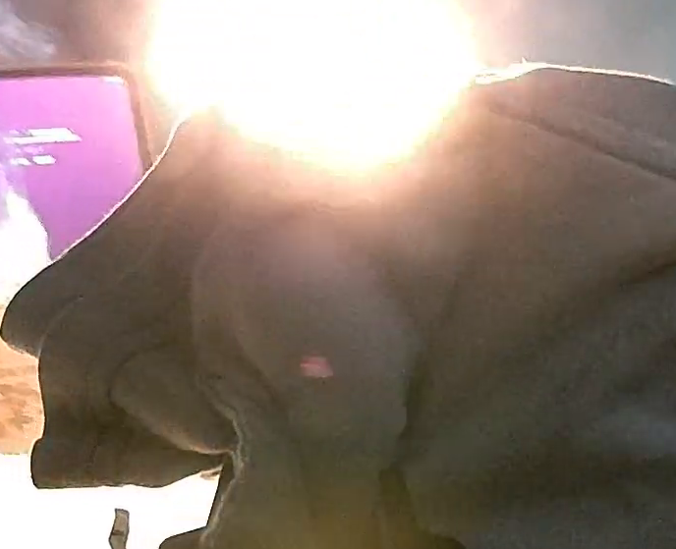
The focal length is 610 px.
For this photo, is the purple screen near x=86, y=126 or the grey fleece garment near x=514, y=352 closer to the camera?
Answer: the grey fleece garment
Say whether the spot at pixel x=400, y=124 sits closer to the lens than the spot at pixel x=348, y=49 does. Yes or no?
Answer: yes
Is the spot at pixel x=102, y=355 further away from the camera than the spot at pixel x=10, y=368? Yes or no?
Answer: no
How far is the spot at pixel x=335, y=236 from where the picture was taken?
Answer: 11.3 cm
What's the distance to the spot at pixel x=482, y=258 from the camera position?
Answer: 11.2 cm
Give the 3D distance separating the spot at pixel x=10, y=368 and the purple screen near x=86, y=126.
Answer: 19.7 cm
Measure the grey fleece garment near x=514, y=352 to the spot at pixel x=400, y=124, straight line.
Answer: 4.8 cm
